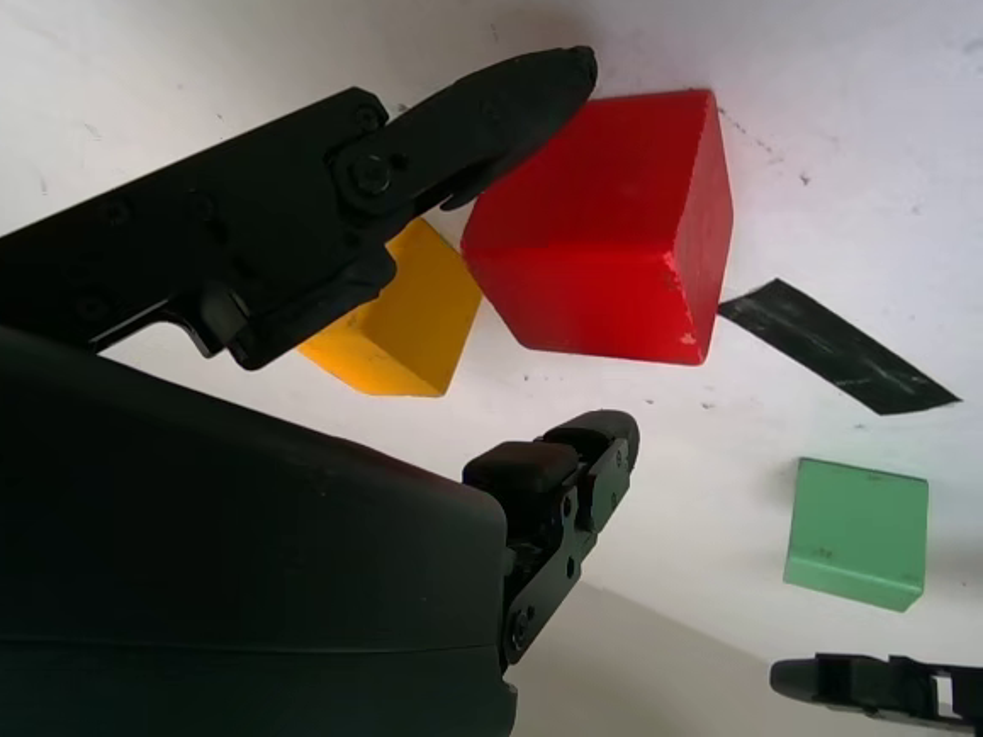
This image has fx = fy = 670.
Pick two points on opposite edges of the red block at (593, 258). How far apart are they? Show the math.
True size ~ 6.2 cm
Opposite edges: (583, 353), (612, 98)
Size in the image = sqrt((612 - 583)**2 + (353 - 98)**2) = 257 px
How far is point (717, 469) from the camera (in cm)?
34.6
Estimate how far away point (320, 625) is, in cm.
6.8
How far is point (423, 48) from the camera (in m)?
0.17
